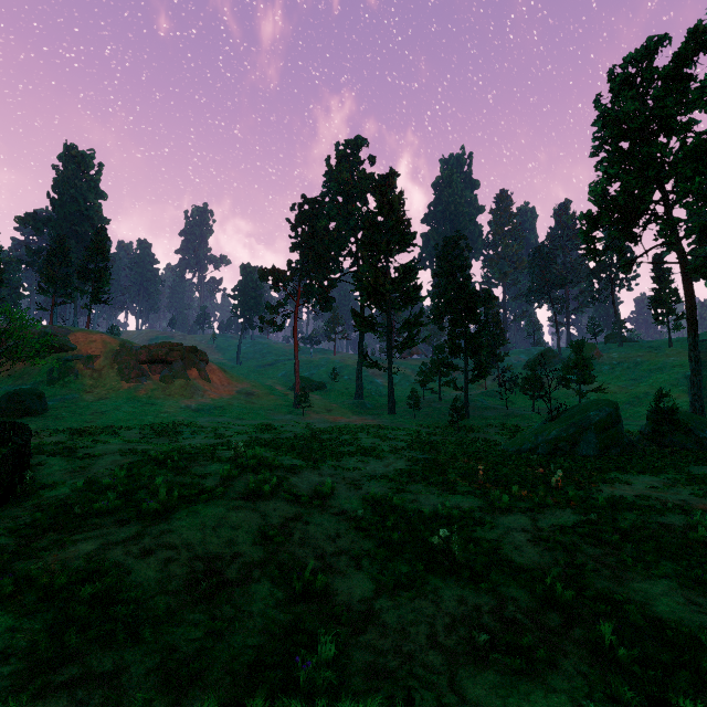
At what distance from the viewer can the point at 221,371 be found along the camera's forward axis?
56.6m

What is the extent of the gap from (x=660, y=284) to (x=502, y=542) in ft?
239

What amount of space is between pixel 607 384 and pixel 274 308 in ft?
161

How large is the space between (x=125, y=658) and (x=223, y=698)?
1.28 meters

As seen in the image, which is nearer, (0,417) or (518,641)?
(518,641)

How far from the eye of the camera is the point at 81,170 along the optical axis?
7338 centimetres

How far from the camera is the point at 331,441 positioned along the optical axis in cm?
2597

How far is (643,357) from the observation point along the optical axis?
57.0 metres

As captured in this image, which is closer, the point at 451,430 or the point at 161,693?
the point at 161,693

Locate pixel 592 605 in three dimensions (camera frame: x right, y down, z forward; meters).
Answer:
(3.90, 4.12, 5.77)

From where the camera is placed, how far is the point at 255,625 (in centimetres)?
516

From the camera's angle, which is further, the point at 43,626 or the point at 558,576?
the point at 558,576

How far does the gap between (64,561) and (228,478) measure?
14.5ft

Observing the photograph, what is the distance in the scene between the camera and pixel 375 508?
1098 centimetres

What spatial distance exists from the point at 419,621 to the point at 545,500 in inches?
306

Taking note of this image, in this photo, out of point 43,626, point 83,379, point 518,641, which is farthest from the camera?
point 83,379

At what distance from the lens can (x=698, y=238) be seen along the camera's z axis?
913 inches

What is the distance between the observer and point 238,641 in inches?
190

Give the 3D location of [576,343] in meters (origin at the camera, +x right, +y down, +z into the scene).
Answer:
(25.09, -1.18, 39.84)

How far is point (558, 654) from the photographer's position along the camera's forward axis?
4840 millimetres

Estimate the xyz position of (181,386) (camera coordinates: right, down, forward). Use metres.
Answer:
(-23.07, 4.38, 47.47)

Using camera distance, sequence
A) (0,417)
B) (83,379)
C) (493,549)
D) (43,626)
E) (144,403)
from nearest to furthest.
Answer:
1. (43,626)
2. (493,549)
3. (0,417)
4. (144,403)
5. (83,379)

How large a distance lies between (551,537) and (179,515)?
28.2ft
